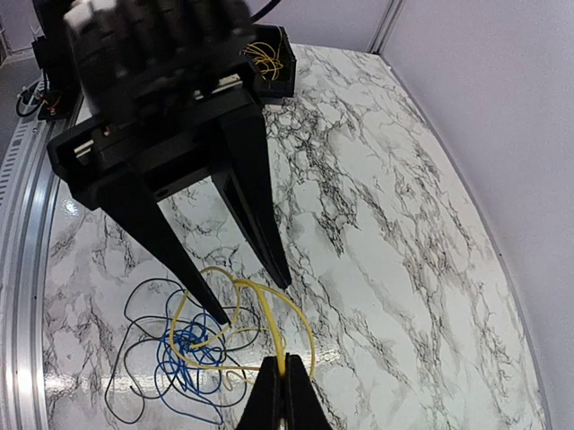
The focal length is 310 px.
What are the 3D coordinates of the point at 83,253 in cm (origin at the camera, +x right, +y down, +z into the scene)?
(-24.2, 5.1, 32.8)

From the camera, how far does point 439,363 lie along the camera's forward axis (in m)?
0.345

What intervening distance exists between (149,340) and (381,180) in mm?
414

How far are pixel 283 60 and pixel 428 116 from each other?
1.182 feet

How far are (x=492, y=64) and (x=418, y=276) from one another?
17.10 inches

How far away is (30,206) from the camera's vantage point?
34.0 centimetres

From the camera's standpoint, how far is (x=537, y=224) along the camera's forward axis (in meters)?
0.403

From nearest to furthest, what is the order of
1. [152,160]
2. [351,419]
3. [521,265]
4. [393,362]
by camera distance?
[152,160], [351,419], [393,362], [521,265]

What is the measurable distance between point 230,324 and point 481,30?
68.3cm

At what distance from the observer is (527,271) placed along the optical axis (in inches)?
16.63

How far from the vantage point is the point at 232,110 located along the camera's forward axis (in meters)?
0.119

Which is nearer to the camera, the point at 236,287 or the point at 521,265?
the point at 236,287

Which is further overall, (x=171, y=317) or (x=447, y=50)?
(x=447, y=50)

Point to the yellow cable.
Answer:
[267, 313]

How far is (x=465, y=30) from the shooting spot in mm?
489

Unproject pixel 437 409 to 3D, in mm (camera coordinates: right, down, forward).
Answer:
(205, 257, 309)

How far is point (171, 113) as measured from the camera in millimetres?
114

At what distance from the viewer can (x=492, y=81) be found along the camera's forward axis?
459mm
